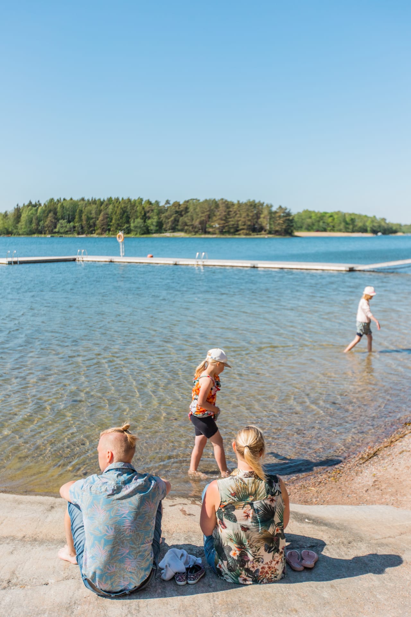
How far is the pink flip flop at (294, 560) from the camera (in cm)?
330.5
